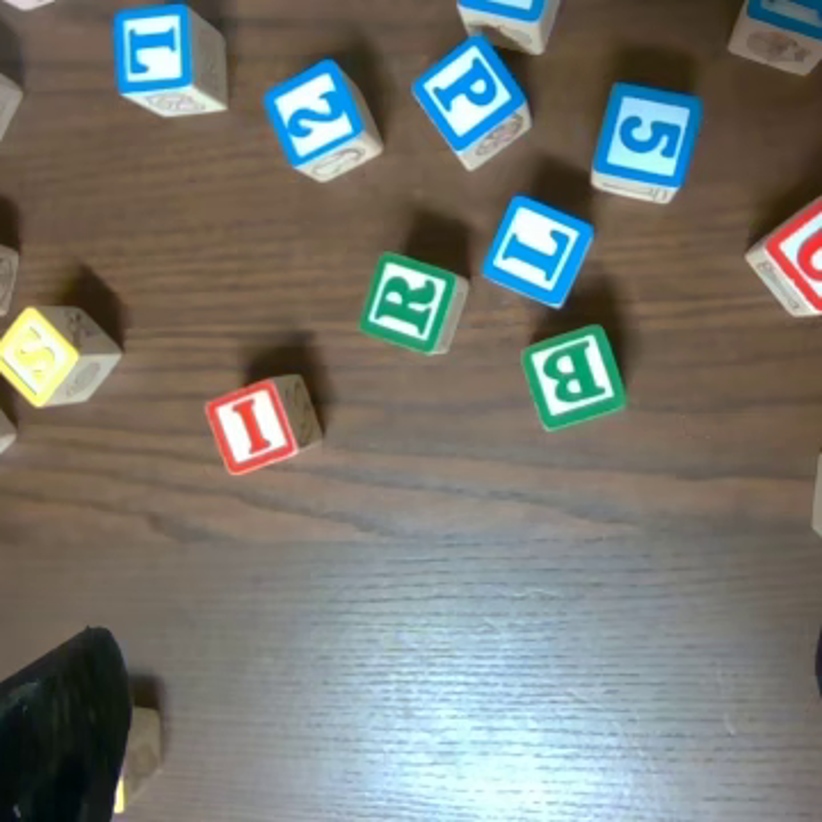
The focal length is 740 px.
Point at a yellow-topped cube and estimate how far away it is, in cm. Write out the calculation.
Location: (58, 355)
Endpoints: (17, 317), (93, 393)
Size in pixels = √((93 - 17)² + (393 - 317)²) = 107 px
Physical size ≈ 4.2 cm
Depth = focal length × physical size / size in pixels = 740 × 4.2 / 107 = 29.0 cm
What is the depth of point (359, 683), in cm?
31.3
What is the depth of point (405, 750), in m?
0.312
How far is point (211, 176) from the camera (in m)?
0.303
